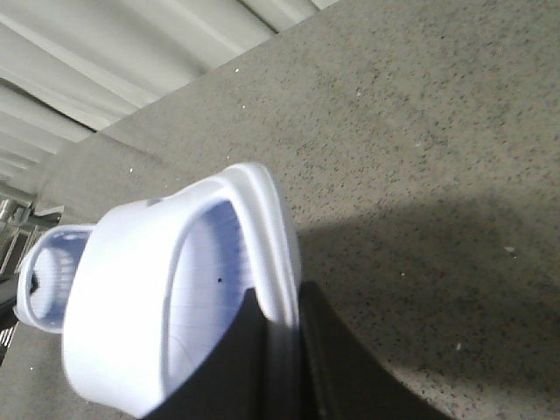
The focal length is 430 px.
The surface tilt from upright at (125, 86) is 5 degrees.
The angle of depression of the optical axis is 38 degrees.
